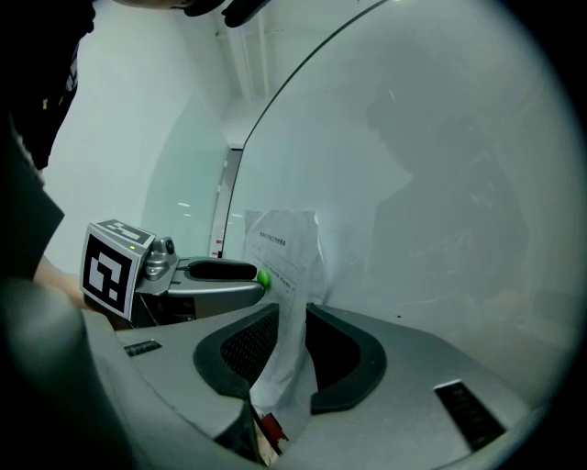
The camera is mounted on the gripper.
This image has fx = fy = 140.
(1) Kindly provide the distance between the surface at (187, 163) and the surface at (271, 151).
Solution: about 1197 mm
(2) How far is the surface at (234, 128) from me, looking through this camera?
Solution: about 1539 mm
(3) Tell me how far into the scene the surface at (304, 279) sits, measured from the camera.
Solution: about 121 mm
